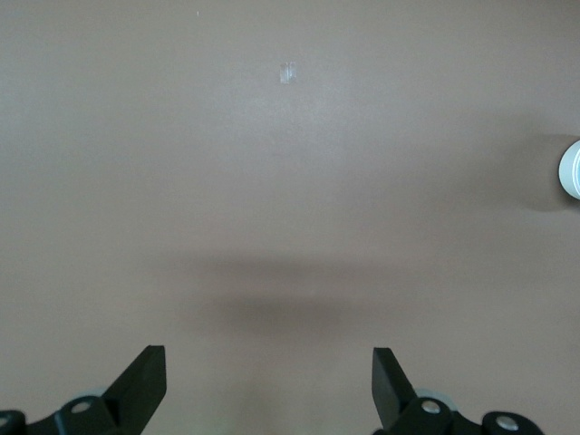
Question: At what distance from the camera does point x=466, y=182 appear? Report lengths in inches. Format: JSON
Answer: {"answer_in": 21.7}

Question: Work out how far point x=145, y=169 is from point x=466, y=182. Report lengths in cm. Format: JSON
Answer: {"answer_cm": 50.8}

